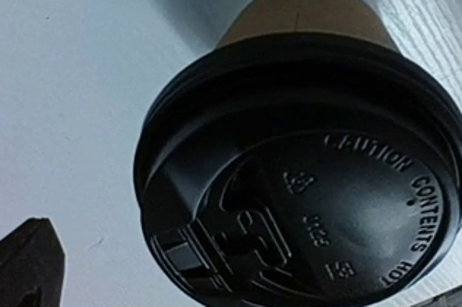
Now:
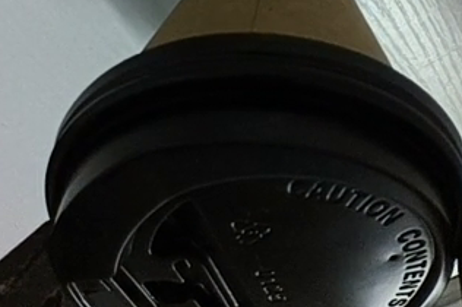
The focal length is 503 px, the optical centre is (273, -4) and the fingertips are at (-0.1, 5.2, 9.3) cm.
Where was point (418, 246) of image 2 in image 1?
[430, 192]
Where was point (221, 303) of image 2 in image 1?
[277, 252]
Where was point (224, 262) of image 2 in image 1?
[278, 213]
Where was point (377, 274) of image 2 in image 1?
[399, 217]
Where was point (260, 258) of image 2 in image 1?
[306, 204]
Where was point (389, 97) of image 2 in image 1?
[401, 75]
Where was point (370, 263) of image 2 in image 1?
[392, 207]
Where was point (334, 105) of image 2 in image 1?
[361, 86]
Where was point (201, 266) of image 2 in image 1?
[260, 218]
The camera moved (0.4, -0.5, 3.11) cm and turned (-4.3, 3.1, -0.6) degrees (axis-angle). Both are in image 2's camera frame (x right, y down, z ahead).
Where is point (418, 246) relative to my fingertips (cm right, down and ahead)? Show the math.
Same point in image 1: (430, 192)
Lens distortion: large, but it mostly cancels out here
Corrected for the turn = (430, 192) rotated by (4.3, -3.1, 0.6) degrees = (395, 149)
Shift in y = 149 - 246 = -97 px
Pixels from centre = 149 - (-4) = 153 px
Depth = (focal length * move down - pixels from centre * move ahead) / shift = (503 * (-0.5) - 153 * 3.11) / (-97) = (-251.5 - 475.83) / (-97) = -727.33 / (-97) = 7.5 cm
Right of the camera ≈ 2.4 cm
Down from the camera ≈ 4.2 cm
From the fingertips = (right, down, depth) - fingertips = (2.4, 4.2, 7.5) - (-0.1, 5.2, 9.3) = (2.5, -1.0, -1.8) cm
Would closing now pinch that exact spot? maybe
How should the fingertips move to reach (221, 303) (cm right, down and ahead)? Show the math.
Same point in image 1: (277, 252)
Lens distortion: too large to triangulate
Depth by eye ≈ 8.1 cm
Right of the camera ≈ -1.0 cm
Down from the camera ≈ 5.7 cm
From the fingertips = (right, down, depth) - fingertips = (-1.0, 5.7, 8.1) - (-0.1, 5.2, 9.3) = (-0.9, 0.5, -1.2) cm
Would closing now pinch that exact spot? yes
